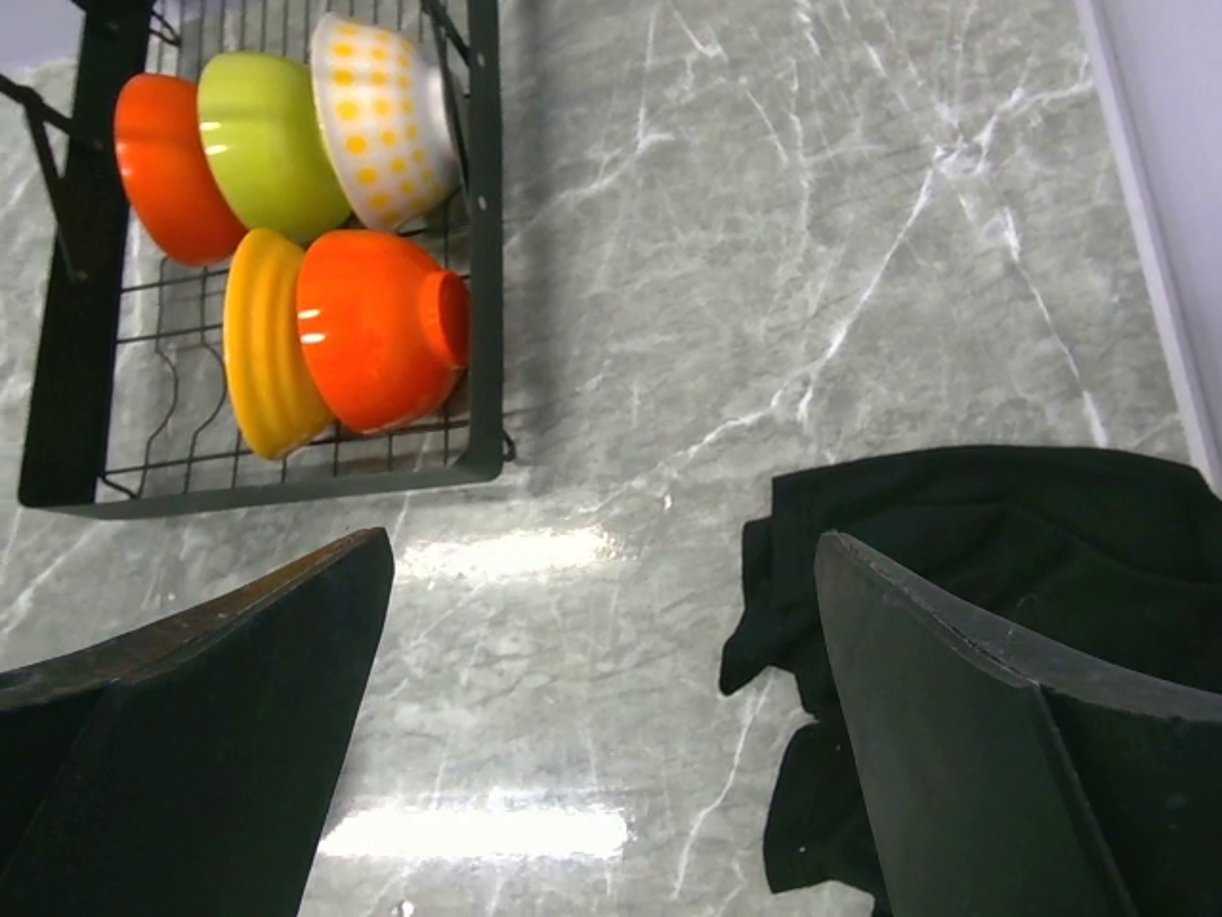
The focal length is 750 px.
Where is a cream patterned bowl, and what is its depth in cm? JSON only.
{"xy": [379, 94], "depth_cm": 38.4}
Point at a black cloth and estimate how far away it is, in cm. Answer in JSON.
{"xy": [1089, 545], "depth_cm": 34.1}
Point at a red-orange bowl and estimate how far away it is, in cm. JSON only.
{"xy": [176, 199], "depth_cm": 42.6}
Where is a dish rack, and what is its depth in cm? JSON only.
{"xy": [134, 438], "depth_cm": 49.8}
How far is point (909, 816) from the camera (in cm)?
10.2
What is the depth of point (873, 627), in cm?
11.7
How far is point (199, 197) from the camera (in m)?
0.431
